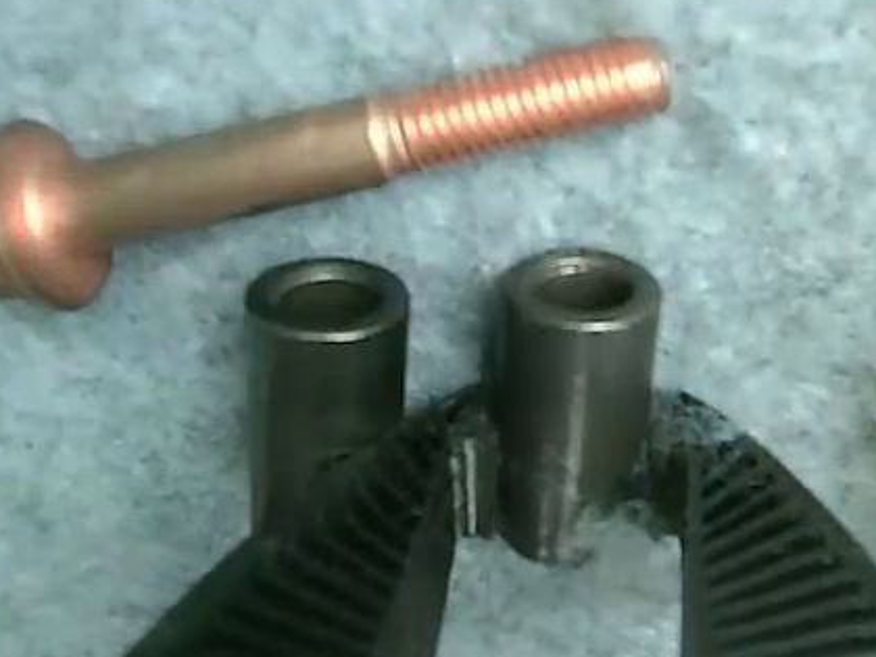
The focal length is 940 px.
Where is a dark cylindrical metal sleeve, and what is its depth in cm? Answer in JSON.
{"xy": [328, 320], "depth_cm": 10.1}
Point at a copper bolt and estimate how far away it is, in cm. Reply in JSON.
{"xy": [32, 217], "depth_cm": 9.5}
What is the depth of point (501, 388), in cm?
10.6
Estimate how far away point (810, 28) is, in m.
0.098
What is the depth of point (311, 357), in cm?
9.9
